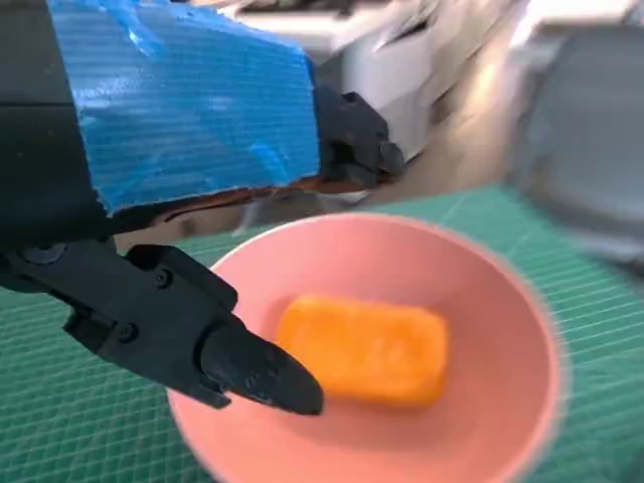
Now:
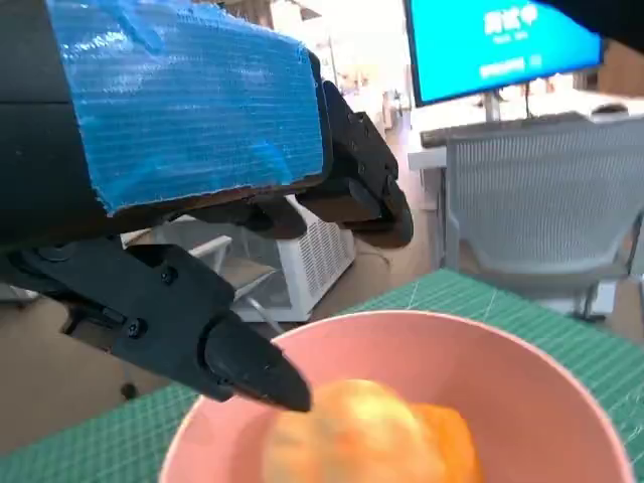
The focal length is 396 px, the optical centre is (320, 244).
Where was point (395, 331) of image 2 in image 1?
[406, 241]
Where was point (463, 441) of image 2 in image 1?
[429, 349]
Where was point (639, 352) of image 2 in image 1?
out of view
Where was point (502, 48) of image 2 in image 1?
out of view
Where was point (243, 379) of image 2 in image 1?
on the gripper
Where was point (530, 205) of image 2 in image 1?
[631, 136]
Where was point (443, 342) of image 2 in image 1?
[445, 263]
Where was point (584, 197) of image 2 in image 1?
out of view
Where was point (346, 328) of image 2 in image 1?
[361, 227]
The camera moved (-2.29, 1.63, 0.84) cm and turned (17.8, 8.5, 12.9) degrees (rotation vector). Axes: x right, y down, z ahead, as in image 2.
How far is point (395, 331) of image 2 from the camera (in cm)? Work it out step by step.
In image 1: (406, 241)
Lens distortion: small
Corrected for the turn = (406, 241) rotated by (-17.8, -8.5, -12.9) degrees = (359, 352)
Shift in x = 359 - 395 = -36 px
Pixels from centre = 359 - 320 = 39 px
Depth = (focal length * move right - pixels from centre * move ahead) / shift = (396 * (-2.29) - 39 * 0.84) / (-36) = (-906.84 - 32.76) / (-36) = -939.6 / (-36) = 26.1 cm
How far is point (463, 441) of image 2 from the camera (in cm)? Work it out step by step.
In image 1: (429, 349)
Lens distortion: small
Corrected for the turn = (429, 349) rotated by (-17.8, -8.5, -12.9) degrees = (415, 465)
Shift in x = 415 - 463 = -48 px
Pixels from centre = 415 - 320 = 95 px
Depth = (focal length * move right - pixels from centre * move ahead) / shift = (396 * (-2.29) - 95 * 0.84) / (-48) = (-906.84 - 79.8) / (-48) = -986.64 / (-48) = 20.6 cm
